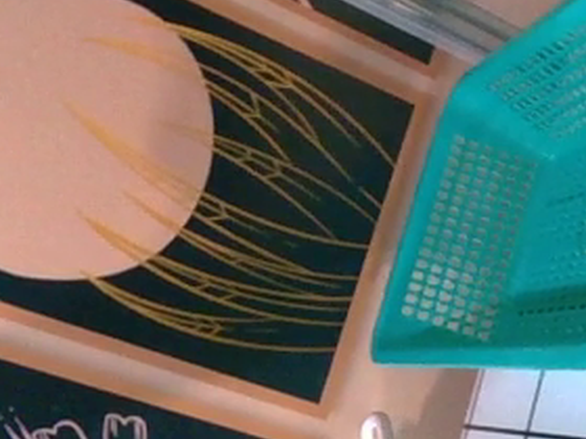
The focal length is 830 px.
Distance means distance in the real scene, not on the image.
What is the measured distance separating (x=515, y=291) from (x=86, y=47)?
0.423m

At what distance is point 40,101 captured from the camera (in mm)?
738

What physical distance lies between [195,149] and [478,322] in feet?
0.962

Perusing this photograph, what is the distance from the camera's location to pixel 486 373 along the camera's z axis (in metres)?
0.689

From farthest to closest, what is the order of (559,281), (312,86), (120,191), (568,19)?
1. (312,86)
2. (120,191)
3. (559,281)
4. (568,19)

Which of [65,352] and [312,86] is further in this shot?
[312,86]

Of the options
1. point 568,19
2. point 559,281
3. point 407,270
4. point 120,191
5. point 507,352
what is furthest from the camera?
point 120,191

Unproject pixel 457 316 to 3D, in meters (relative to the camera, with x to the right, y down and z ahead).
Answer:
(0.139, 0.082, 0.686)

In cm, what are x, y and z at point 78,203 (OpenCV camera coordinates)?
(-17.7, -1.2, 73.0)

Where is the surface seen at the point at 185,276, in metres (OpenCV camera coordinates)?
(-0.092, 0.051, 0.740)

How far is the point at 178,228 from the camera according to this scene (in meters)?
0.746

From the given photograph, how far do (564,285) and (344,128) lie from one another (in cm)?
27.9

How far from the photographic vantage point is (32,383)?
2.281 feet

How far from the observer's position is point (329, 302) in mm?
767

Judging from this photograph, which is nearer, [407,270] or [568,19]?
[568,19]

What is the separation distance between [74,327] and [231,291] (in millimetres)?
133

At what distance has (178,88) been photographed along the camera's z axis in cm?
76.8

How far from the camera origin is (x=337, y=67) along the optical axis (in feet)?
2.654

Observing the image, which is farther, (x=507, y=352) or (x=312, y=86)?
(x=312, y=86)

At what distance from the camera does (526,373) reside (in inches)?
24.65

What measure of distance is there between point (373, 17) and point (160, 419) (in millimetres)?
430

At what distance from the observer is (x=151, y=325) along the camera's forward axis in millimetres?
726

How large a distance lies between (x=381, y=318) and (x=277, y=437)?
153 millimetres
